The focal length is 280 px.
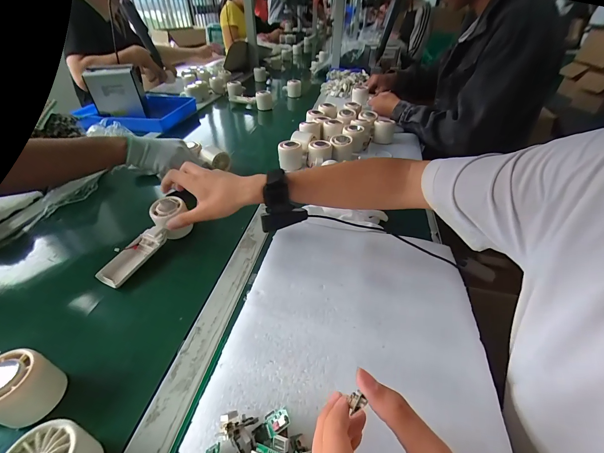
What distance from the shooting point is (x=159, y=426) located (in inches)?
10.66

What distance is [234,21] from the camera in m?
2.226

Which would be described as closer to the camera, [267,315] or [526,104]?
[267,315]

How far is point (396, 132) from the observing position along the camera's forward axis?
2.796 ft

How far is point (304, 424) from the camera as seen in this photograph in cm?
24.5

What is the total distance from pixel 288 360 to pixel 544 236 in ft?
0.884

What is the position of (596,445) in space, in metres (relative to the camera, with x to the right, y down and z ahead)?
(0.209, 0.155, 0.196)

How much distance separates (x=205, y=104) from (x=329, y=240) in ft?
3.190

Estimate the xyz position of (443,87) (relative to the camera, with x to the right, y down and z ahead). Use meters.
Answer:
(0.437, -0.431, 0.856)

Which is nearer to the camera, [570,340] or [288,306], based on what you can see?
[570,340]

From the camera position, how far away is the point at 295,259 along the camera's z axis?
16.14 inches

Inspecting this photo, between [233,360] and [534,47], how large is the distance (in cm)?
85.4

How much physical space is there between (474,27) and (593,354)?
0.851m

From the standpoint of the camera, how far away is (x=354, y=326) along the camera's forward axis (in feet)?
1.048

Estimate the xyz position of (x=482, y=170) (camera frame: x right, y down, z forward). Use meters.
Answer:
(0.193, -0.060, 0.296)

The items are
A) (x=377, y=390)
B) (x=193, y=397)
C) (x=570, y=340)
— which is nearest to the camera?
(x=377, y=390)

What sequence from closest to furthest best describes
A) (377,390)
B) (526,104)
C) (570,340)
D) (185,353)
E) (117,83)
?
1. (377,390)
2. (570,340)
3. (185,353)
4. (526,104)
5. (117,83)

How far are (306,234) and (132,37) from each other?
1392 millimetres

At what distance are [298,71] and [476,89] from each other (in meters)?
1.573

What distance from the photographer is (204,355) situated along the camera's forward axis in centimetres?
32.3

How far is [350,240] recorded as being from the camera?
449 millimetres

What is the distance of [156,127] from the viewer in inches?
32.73

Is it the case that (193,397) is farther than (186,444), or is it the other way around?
(193,397)
